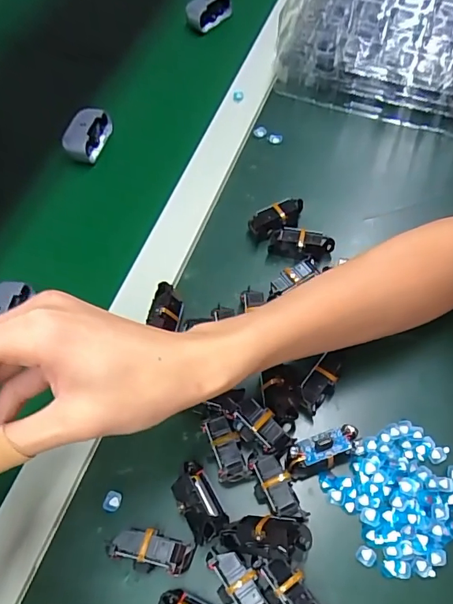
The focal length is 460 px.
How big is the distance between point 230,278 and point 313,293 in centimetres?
12.4

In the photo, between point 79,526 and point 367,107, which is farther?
point 367,107

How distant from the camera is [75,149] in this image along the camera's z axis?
49.4cm

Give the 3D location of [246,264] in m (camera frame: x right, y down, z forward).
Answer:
(0.020, -0.030, 0.418)

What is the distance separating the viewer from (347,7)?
56.8 centimetres

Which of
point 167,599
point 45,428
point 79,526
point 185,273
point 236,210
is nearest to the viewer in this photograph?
point 45,428

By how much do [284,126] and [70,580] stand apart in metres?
0.455

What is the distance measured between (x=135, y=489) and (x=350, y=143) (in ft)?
1.359

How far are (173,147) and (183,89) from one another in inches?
5.58

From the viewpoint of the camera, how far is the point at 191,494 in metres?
0.284

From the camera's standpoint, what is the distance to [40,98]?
820mm

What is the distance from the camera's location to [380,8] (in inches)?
22.07

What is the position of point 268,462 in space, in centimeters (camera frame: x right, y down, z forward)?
(2.8, 10.8, 29.4)

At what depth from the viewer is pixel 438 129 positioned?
493 millimetres

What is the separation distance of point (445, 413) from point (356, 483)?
87 millimetres

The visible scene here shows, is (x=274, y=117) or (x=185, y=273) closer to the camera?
(x=185, y=273)

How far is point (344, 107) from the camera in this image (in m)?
0.516

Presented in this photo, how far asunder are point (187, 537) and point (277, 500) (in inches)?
2.63

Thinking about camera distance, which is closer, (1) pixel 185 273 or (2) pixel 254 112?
(1) pixel 185 273

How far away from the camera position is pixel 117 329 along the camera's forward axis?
0.777 ft

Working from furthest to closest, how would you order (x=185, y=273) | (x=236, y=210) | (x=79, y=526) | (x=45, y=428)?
(x=236, y=210) → (x=185, y=273) → (x=79, y=526) → (x=45, y=428)

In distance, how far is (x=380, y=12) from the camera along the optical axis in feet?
1.797

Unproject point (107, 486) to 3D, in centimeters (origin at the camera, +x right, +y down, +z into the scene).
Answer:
(-8.2, 12.9, 31.1)
